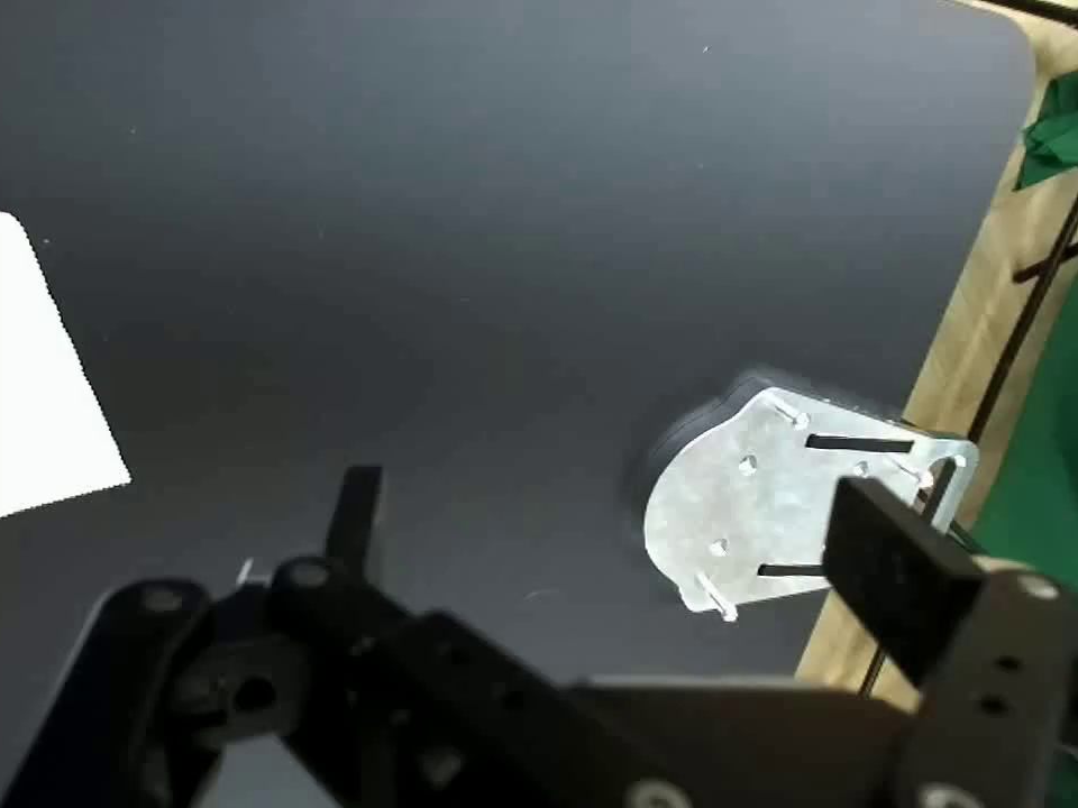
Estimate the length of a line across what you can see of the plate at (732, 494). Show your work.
True span ≈ 21.2 cm
Edges: (643, 545), (903, 426)
Apparent span = √((903 − 643)² + (545 − 426)²) = 286 px
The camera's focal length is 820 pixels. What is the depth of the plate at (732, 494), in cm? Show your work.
Distance from the camera = focal length × true span / apparent span = 820 × 21.2 / 286 = 60.8 cm
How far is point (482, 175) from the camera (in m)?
0.482
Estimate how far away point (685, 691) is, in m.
0.096
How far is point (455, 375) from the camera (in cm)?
53.0
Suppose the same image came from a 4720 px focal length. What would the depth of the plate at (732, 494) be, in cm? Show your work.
Distance from the camera = focal length × true span / apparent span = 4720 × 21.2 / 286 = 349.9 cm
